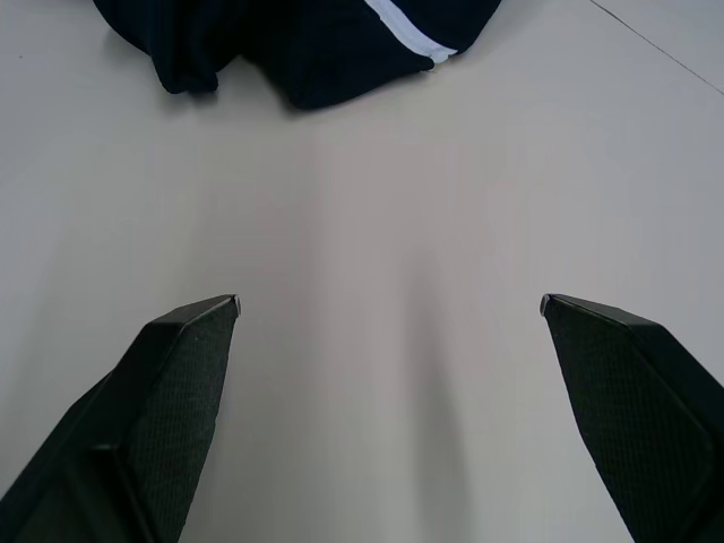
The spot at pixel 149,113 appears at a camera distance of 225 mm.
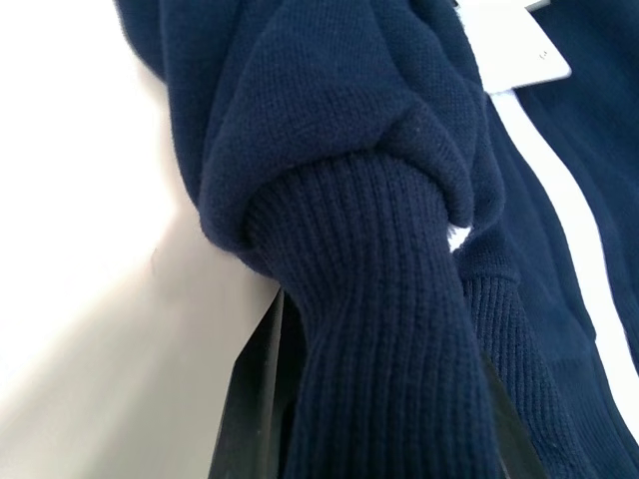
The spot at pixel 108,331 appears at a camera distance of 100 mm.
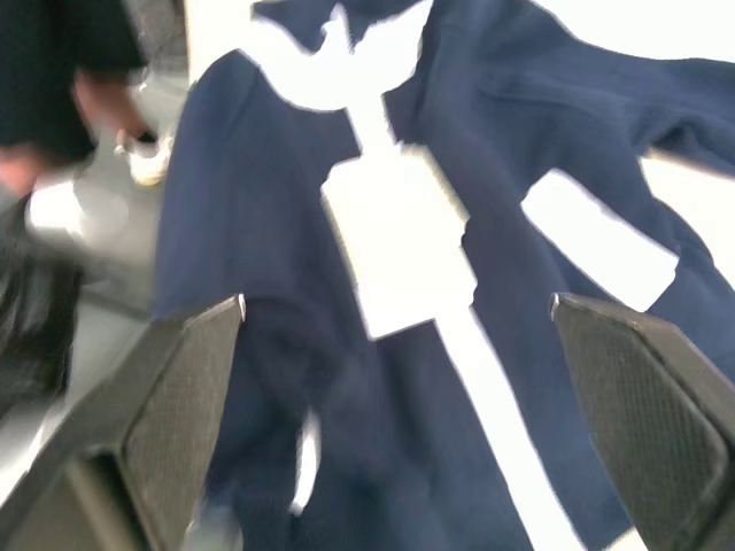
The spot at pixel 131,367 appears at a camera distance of 65 mm.
